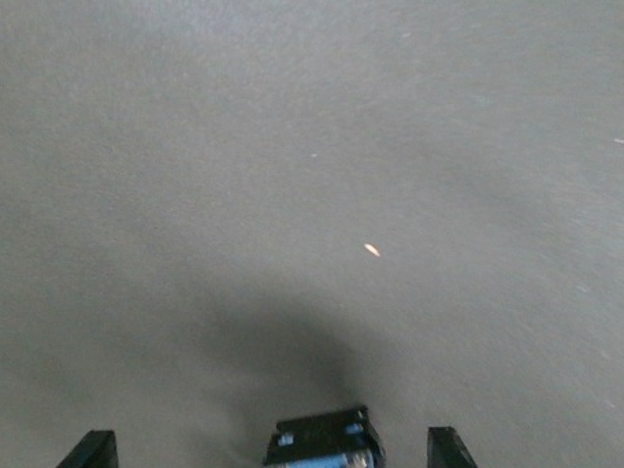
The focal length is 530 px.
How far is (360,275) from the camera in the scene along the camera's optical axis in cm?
17.1

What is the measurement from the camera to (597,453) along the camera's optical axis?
17.4cm

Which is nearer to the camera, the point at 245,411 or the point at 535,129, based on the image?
the point at 535,129

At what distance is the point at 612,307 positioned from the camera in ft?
0.546

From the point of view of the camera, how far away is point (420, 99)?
16.2 cm

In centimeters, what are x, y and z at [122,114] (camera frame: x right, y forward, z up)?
(-6.0, 16.9, 3.8)

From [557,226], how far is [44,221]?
16.6cm

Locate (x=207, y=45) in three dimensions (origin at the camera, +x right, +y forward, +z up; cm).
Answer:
(-3.2, 16.4, 5.7)

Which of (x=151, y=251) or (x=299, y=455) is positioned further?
(x=151, y=251)

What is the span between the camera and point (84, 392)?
0.607 feet

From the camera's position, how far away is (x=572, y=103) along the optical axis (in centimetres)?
15.9

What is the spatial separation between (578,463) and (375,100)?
0.453 ft

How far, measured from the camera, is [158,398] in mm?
183

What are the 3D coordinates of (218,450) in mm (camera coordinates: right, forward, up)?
(-33, 185, -77)

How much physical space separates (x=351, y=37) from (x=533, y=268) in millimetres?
91

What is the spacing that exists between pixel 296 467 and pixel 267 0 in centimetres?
13.8

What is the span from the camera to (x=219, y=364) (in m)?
0.179

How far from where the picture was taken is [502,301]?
0.169 m

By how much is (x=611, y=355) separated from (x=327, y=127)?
11.6cm

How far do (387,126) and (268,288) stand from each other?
0.064m

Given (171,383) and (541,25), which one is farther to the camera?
(171,383)
